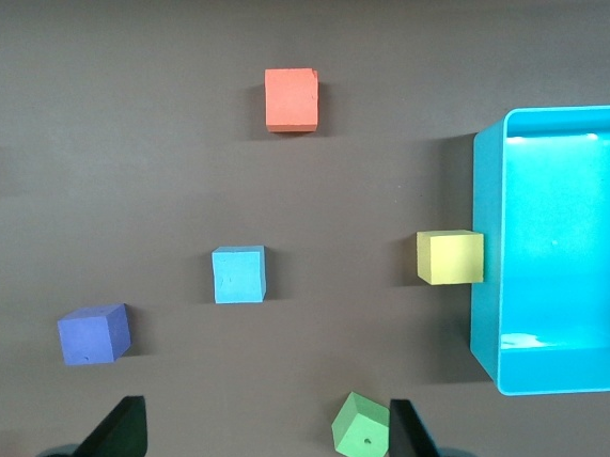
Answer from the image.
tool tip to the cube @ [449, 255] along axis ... 33.0 cm
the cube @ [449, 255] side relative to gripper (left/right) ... Right
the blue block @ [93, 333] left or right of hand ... Left
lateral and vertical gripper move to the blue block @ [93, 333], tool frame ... 23.8 cm left / 7.3 cm down
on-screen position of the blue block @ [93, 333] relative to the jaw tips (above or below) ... Above
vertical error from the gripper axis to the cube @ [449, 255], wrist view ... 2.4 cm up
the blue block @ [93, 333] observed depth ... 50.6 cm
